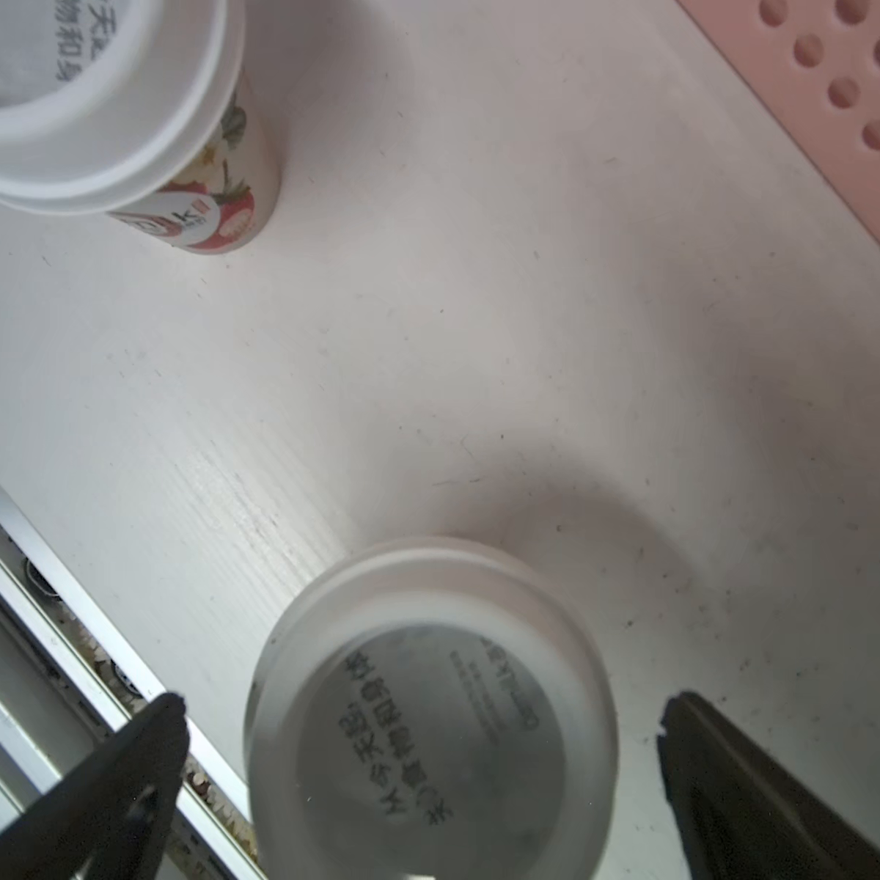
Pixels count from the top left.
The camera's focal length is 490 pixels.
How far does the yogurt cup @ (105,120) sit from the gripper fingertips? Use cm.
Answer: ~11.7 cm
